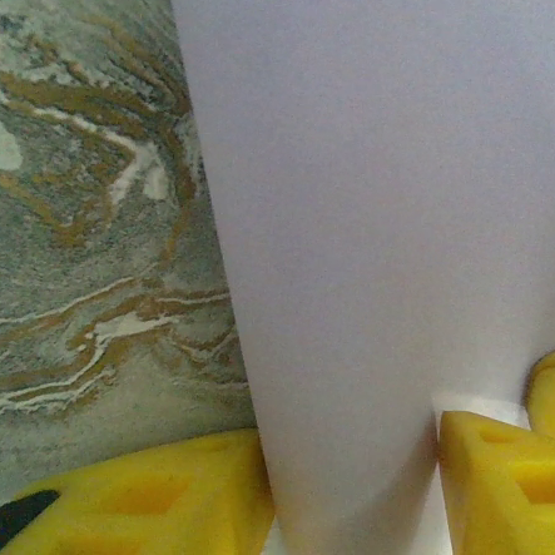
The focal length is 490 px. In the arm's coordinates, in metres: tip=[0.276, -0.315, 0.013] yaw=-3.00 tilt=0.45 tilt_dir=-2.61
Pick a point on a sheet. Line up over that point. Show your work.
Sheet: at (409, 203)
Where the gripper would land: (347, 440)
Offset right in the picture ~ 0.009 m
Offset up in the picture ~ 0.045 m
Picture right, in the arm's axes = (cos(yaw), sin(yaw)) = (cos(-3.00), sin(-3.00)) = (-0.990, -0.141)
Picture up, in the arm's axes = (-sin(yaw), cos(yaw)) = (0.141, -0.990)
Move = offset right * picture right + offset up * picture up = 0.009 * (-0.990, -0.141) + 0.045 * (0.141, -0.990) = (-0.003, -0.046) m
Goal = tip + move = (0.276, -0.315) + (-0.003, -0.046) = (0.273, -0.361) m
Length of the move = sqrt((-0.003)**2 + (-0.046)**2) = 0.046 m
Lined up before moving (within 0.02 m)? 0.046 >= 0.02, so no
